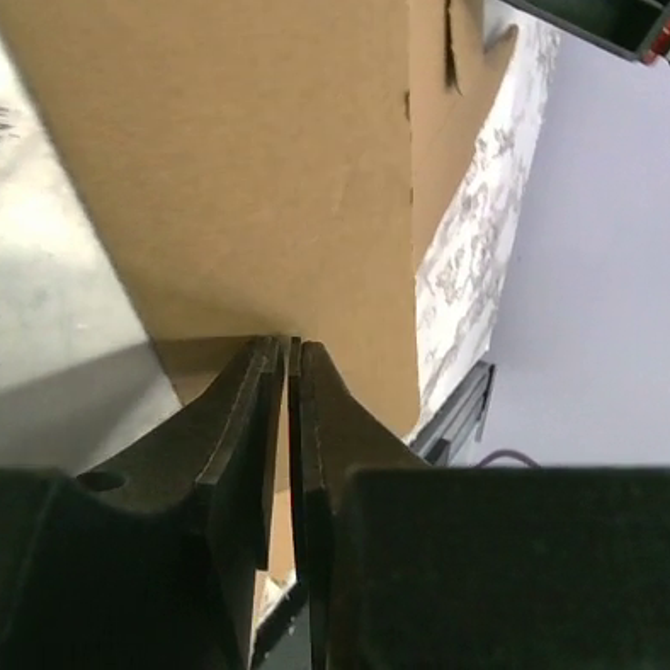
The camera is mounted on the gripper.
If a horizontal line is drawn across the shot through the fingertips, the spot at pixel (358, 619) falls below it.
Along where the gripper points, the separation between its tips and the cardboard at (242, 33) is 1.3 centimetres.
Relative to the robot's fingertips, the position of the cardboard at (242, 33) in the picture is higher.
